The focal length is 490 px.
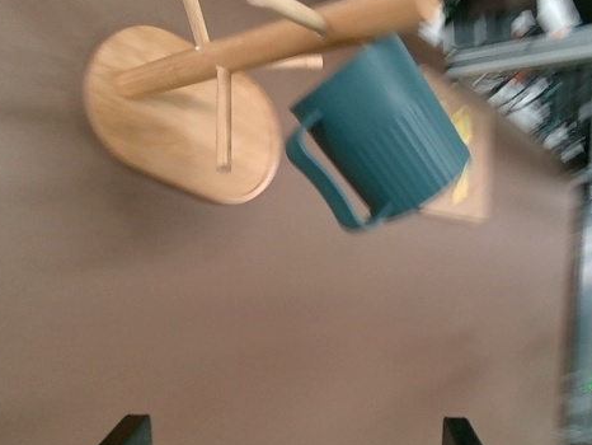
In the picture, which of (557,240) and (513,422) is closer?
(513,422)

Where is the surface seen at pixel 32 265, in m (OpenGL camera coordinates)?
(-0.199, -0.033, -0.384)

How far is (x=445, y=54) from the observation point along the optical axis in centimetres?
89.5

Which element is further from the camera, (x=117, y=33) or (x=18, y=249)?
(x=117, y=33)

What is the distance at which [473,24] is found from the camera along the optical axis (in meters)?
0.90

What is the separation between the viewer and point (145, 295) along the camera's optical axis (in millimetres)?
456

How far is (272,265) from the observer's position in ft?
1.90

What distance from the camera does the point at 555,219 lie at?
160.2 cm

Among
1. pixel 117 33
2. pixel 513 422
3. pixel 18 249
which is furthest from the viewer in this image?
pixel 513 422

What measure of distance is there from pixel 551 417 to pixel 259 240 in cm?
157.9

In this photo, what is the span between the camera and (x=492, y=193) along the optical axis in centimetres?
112.5

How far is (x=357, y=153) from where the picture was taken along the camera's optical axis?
0.958 ft

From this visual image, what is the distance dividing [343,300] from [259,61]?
430 mm

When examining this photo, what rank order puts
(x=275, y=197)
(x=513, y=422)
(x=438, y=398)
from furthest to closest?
1. (x=513, y=422)
2. (x=438, y=398)
3. (x=275, y=197)

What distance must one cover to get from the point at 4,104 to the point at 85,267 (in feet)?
0.44

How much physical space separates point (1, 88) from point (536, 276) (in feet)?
4.77

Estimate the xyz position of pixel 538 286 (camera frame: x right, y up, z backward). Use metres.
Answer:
(0.747, -0.198, -1.460)

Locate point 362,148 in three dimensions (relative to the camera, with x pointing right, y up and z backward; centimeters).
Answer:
(4.0, 4.3, -28.9)

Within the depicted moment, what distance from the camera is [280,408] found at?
0.59 metres

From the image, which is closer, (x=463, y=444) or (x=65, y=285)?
(x=463, y=444)

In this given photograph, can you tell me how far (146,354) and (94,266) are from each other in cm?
9.7

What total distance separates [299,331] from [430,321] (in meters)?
0.38

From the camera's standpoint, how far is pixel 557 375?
167.8 cm
